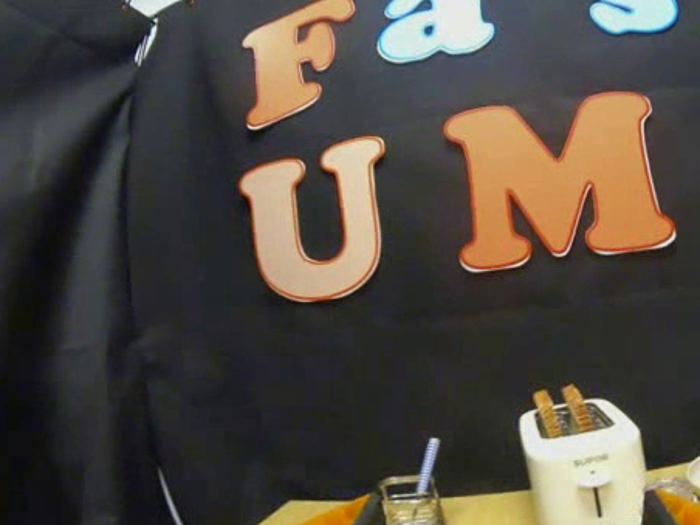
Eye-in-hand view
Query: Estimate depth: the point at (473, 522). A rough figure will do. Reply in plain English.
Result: The camera sees the point at (473, 522) at a depth of 51 centimeters.
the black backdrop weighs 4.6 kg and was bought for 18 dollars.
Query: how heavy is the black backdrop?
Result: 4.6 kg
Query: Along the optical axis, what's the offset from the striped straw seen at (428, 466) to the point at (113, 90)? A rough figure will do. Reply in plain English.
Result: The point at (113, 90) is more remote from the camera than the striped straw seen at (428, 466) by 49 centimeters.
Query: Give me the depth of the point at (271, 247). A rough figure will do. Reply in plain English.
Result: Relative to the camera, the point at (271, 247) sits at a depth of 84 centimeters.
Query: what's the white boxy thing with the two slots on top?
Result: it's a toaster.
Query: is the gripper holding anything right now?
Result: no, it doesn't look like it's holding anything.
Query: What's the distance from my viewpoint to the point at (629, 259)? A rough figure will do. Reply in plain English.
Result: The distance from the camera to the point at (629, 259) is 63 centimeters.
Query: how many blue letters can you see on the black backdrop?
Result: two blue letters
